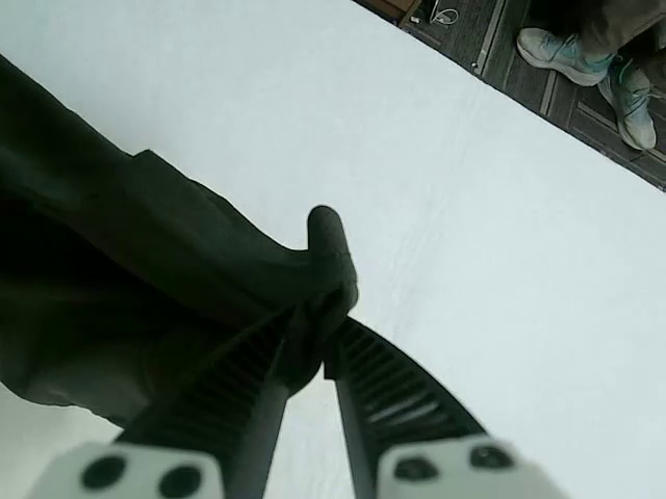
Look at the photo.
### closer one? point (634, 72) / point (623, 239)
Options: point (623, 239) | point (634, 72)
point (623, 239)

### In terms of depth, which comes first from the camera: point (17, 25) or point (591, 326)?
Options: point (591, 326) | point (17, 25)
point (17, 25)

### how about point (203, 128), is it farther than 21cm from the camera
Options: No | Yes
Yes

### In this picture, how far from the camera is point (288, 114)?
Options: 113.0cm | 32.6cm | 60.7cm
32.6cm

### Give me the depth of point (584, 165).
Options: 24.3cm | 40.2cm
40.2cm

